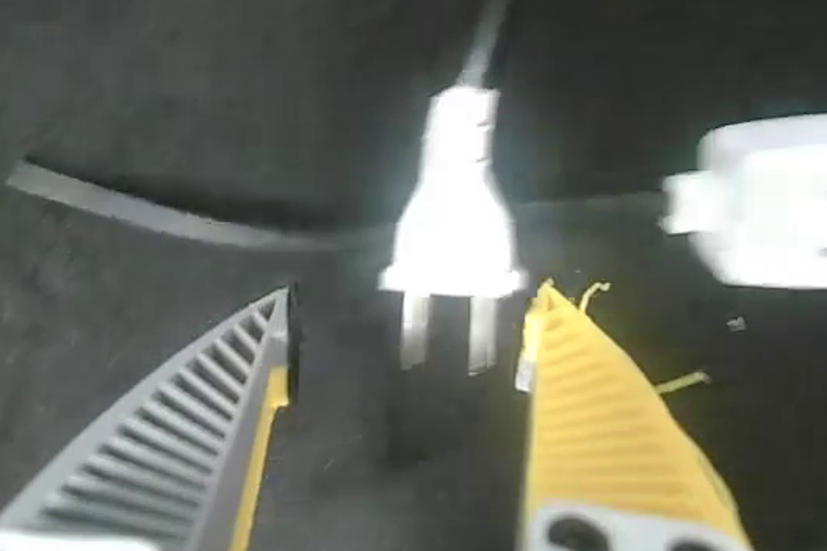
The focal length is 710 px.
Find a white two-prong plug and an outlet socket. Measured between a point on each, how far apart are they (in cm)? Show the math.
White two-prong plug: at (453, 224), depth: about 14.3 cm
Outlet socket: at (802, 219), depth: about 13.4 cm
Difference in the image plane: about 6.4 cm
Depth difference = 14.3 - 13.4 = 0.9 cm
Total distance = sqrt(difference in the image plane^2 + depth difference^2) = sqrt(6.4^2 + 0.9^2) = 6.5 cm
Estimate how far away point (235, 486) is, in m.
0.093
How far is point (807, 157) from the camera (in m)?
0.130
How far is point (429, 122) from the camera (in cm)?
14.4
